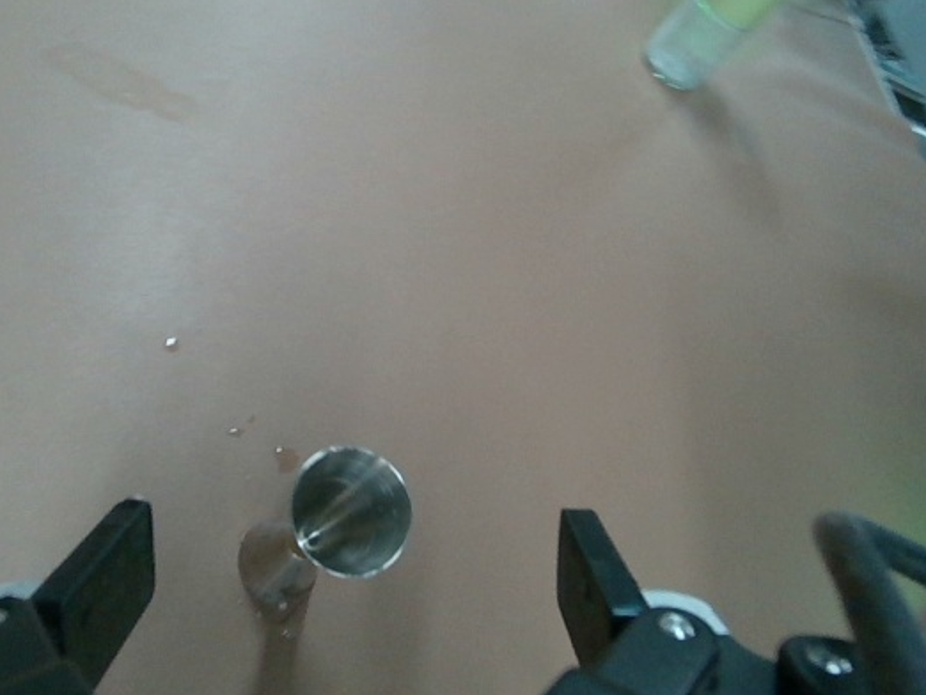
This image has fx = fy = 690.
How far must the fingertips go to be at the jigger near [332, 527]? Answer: ~0.098 metres.
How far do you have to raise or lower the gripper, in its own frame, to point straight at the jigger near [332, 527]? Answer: 0.037 metres down.
